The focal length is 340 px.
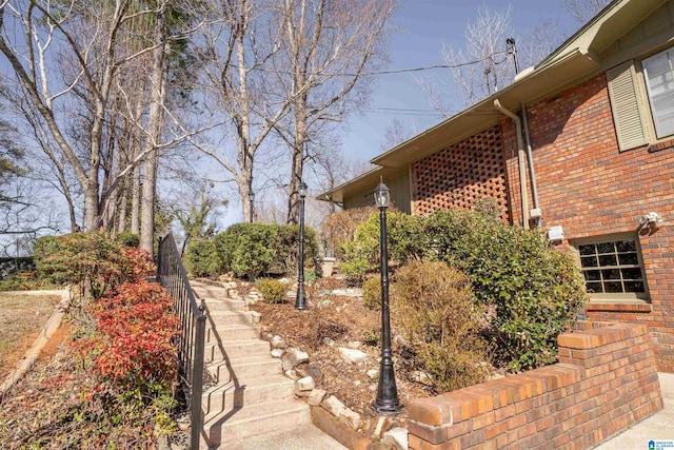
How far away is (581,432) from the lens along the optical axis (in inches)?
108

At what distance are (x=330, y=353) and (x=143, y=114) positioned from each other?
9856 millimetres

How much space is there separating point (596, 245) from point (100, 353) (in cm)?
691

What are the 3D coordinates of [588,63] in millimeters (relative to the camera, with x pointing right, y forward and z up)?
(4061, 5574, 2605)

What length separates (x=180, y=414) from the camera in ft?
10.2

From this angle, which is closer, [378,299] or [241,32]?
[378,299]

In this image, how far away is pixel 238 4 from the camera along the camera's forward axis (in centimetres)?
975

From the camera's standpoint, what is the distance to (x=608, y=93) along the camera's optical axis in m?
5.59

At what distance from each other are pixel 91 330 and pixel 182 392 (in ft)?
4.86

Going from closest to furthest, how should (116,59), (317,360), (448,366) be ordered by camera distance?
(448,366)
(317,360)
(116,59)

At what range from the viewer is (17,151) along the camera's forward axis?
557 inches

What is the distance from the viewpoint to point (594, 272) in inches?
226

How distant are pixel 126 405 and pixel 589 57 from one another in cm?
750

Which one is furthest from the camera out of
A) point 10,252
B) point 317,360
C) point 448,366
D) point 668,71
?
point 10,252

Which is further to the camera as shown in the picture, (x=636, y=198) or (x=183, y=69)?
(x=183, y=69)

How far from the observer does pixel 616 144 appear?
5.40 m

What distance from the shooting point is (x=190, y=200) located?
18219 millimetres

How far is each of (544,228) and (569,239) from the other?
0.42m

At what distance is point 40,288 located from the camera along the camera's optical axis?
8.21 meters

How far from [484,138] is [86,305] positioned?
25.2 ft

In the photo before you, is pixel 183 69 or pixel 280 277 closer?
pixel 280 277

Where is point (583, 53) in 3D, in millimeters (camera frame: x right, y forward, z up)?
(3834, 5352, 2665)

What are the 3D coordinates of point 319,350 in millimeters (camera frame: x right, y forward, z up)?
(-216, 4281, -1556)
